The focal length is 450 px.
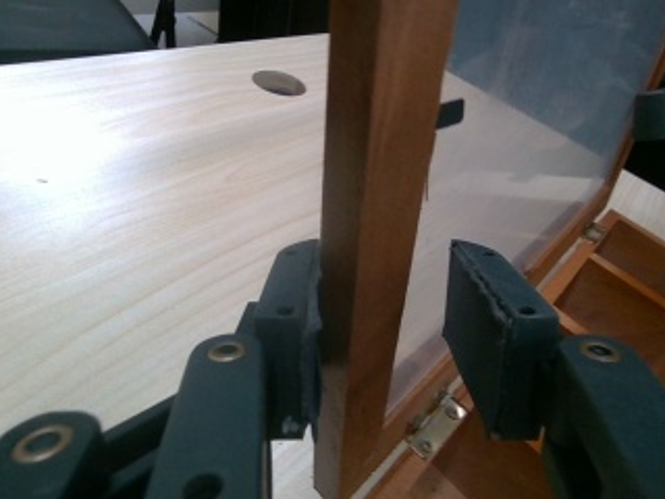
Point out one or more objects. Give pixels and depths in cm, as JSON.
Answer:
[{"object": "lid", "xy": [373, 208], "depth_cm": 6.3}]

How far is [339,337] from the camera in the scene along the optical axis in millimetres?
75

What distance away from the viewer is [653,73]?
229 mm

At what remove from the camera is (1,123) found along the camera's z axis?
0.271m

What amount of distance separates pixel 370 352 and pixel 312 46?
485 mm

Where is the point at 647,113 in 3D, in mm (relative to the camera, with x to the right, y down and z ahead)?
(154, -66, 215)

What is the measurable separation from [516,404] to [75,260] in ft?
0.682

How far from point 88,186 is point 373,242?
23.5 cm

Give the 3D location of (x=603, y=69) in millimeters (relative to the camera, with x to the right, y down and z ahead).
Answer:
(106, -70, 173)

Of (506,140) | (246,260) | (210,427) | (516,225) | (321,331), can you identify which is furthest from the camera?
(246,260)

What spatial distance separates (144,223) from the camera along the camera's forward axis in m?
0.241

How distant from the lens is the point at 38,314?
18.9 cm

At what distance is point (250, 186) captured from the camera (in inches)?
11.36

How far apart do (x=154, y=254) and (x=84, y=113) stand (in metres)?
0.139

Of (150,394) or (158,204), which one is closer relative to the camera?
(150,394)

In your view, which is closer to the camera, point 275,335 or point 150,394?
point 275,335

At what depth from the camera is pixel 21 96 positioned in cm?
29.5

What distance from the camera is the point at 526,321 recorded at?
0.068 m
